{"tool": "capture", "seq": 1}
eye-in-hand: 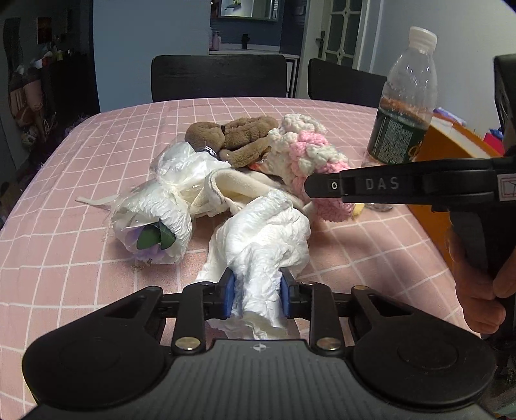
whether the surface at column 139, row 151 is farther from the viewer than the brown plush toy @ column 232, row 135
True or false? true
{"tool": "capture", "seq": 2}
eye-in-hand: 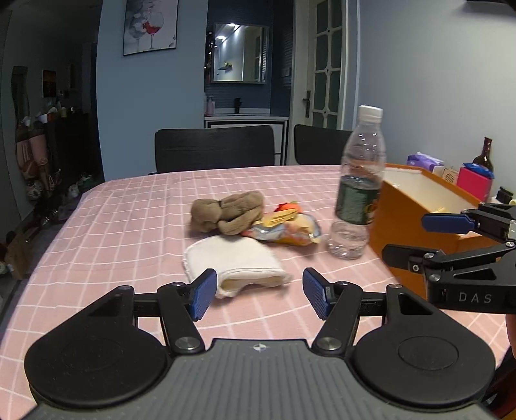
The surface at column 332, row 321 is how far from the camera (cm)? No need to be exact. 7 centimeters
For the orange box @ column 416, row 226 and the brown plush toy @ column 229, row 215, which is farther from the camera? the brown plush toy
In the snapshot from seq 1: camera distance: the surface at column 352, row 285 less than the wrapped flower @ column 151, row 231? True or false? false
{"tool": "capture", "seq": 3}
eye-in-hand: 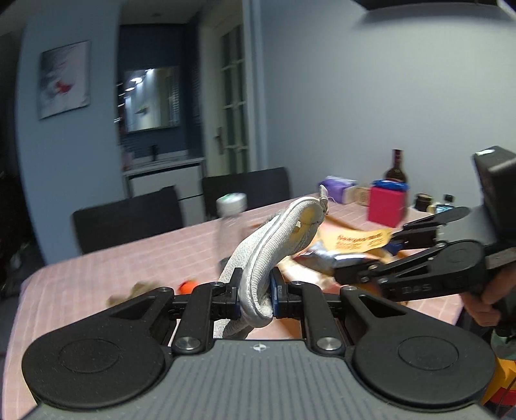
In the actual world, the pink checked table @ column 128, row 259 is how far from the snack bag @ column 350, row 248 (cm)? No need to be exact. 63 centimeters
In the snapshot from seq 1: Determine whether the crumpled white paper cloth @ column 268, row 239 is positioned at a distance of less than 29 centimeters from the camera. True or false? true
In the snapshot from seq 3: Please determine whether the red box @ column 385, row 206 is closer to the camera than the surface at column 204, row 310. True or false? false
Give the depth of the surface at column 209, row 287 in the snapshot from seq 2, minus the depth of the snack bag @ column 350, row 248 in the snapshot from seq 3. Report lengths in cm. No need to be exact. -9 centimeters
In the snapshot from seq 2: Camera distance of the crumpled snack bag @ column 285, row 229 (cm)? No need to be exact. 36 centimeters
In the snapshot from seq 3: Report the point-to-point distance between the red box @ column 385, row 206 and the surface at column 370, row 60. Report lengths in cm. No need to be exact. 59 centimeters
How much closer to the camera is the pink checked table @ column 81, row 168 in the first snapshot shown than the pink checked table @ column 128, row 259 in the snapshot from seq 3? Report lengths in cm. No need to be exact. 31 centimeters
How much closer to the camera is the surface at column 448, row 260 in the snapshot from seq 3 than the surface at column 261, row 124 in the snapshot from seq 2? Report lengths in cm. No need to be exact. 201 centimeters
